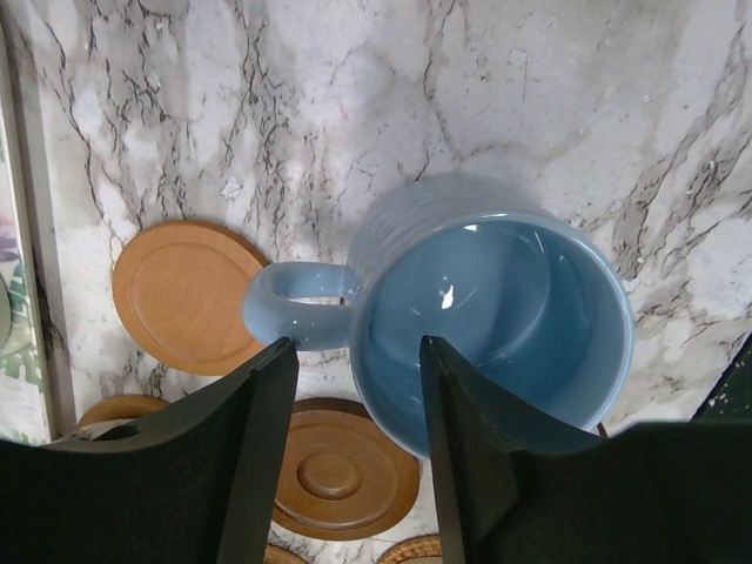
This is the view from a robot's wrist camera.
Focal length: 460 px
Query: Is the tool tip closer to the light blue cup or the leaf-patterned tray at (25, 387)?
Result: the light blue cup
